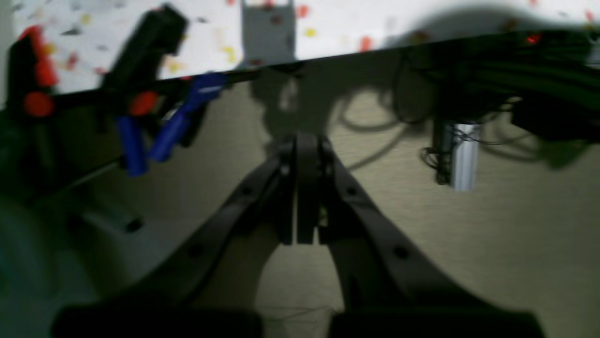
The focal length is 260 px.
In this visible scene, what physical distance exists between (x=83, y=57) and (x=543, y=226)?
86.6cm

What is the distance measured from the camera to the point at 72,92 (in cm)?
24.2

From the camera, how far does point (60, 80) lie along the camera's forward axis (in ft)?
0.786

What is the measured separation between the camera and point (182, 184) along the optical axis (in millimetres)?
736

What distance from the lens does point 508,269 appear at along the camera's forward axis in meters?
0.638

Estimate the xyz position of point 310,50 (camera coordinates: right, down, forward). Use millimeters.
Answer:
(4, -85, 180)

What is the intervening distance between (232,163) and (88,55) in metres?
0.467

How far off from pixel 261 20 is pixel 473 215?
0.649 m

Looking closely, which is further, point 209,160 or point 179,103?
point 209,160

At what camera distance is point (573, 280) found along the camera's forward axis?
60.8cm

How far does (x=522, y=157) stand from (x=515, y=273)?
1.010ft

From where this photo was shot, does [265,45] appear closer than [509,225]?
Yes

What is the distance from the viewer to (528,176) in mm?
557

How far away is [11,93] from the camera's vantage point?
227 millimetres

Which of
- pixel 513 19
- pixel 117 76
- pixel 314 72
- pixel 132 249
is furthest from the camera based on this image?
pixel 132 249

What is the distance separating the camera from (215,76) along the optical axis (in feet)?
0.677

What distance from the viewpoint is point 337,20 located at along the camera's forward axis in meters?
0.170

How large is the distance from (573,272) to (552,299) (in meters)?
0.092

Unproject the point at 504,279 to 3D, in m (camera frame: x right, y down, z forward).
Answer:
(0.514, 0.276, 0.648)

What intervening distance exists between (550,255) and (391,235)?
799mm

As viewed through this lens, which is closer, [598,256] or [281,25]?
[281,25]

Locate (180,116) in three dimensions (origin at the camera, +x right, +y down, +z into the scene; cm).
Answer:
(-11.0, -4.9, 22.5)

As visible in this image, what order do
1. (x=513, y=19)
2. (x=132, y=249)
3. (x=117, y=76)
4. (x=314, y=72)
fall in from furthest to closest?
1. (x=132, y=249)
2. (x=314, y=72)
3. (x=117, y=76)
4. (x=513, y=19)
